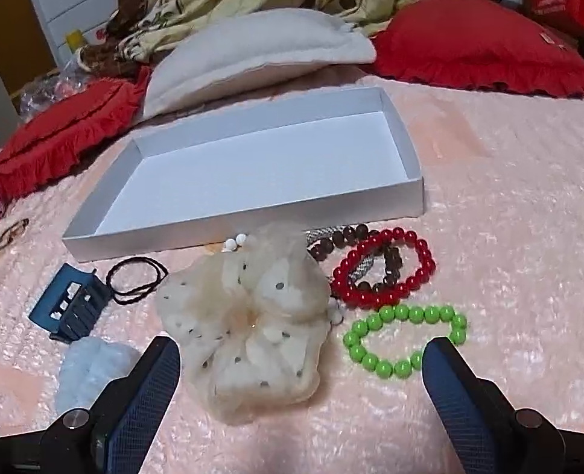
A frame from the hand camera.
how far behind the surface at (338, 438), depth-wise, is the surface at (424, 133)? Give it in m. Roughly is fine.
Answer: 0.19 meters behind.
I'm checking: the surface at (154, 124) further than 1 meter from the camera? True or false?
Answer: false
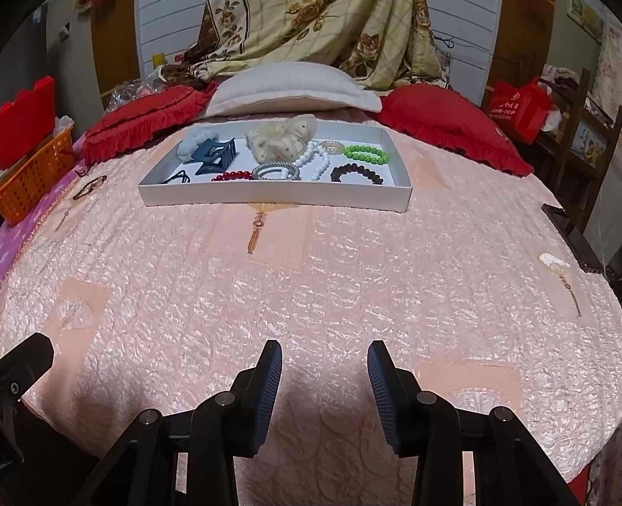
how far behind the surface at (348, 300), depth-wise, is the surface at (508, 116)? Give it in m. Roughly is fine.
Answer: 0.59 meters behind.
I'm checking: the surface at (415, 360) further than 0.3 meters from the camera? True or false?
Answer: false
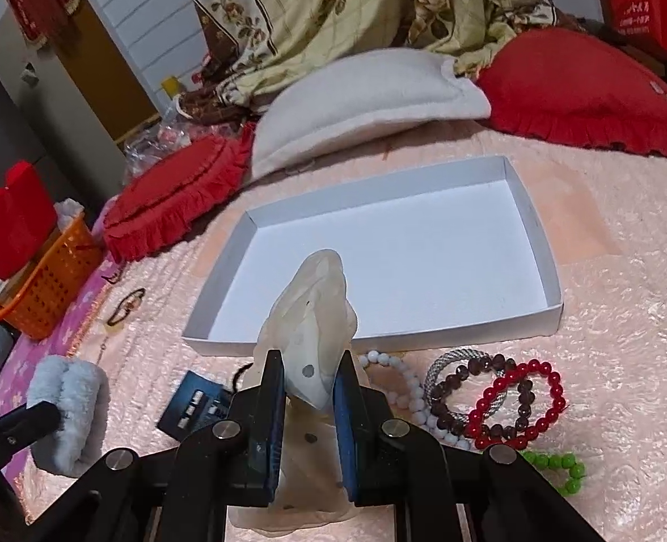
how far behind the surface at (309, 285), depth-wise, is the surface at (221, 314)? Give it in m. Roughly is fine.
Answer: 0.25 meters behind.
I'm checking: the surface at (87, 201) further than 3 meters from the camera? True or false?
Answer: false
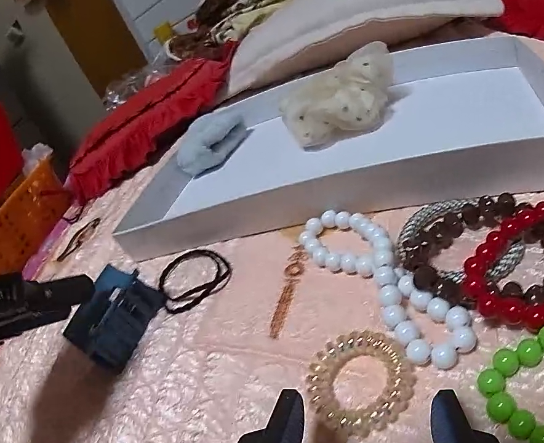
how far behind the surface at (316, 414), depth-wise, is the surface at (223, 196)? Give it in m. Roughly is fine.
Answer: 0.18 meters behind.
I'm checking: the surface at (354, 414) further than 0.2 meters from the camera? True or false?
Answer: false
